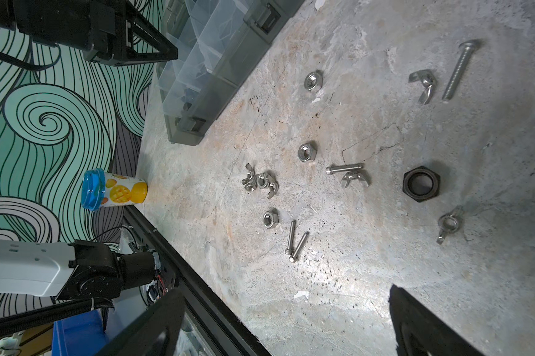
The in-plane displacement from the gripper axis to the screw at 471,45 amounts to 0.139 m right and 0.105 m up.
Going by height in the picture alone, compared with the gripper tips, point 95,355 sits lower.
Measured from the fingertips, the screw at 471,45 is 0.210 m away.
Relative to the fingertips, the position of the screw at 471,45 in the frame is higher.
